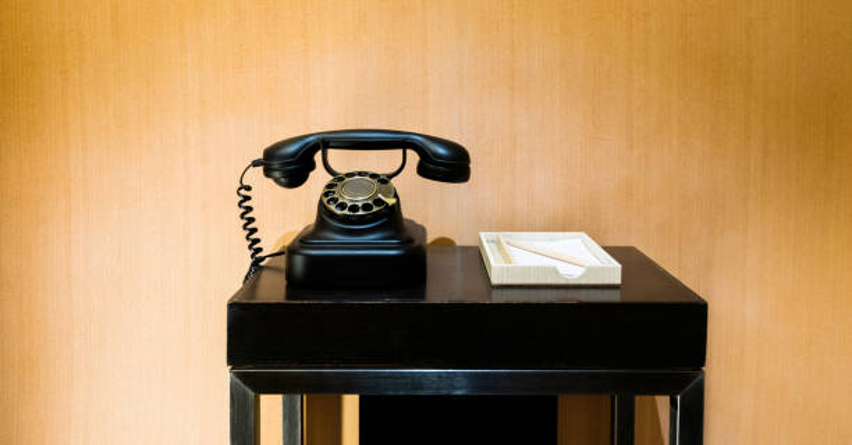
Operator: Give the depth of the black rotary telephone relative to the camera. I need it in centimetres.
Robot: 97.0 centimeters
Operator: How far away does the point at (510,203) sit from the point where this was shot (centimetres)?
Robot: 128.0 centimeters
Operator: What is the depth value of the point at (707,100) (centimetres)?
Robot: 126.2 centimeters
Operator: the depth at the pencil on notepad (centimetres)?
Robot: 104.1 centimeters
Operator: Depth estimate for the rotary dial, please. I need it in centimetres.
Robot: 99.8 centimeters
